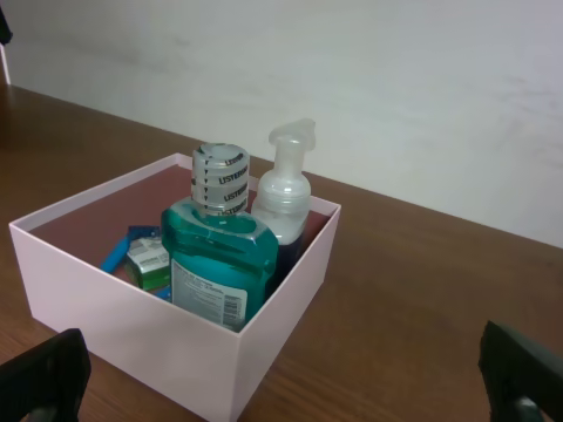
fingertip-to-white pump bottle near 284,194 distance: 202mm
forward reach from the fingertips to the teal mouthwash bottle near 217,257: 120mm
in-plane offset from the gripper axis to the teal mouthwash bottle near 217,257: 32mm left; 47mm down
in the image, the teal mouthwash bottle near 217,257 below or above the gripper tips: above
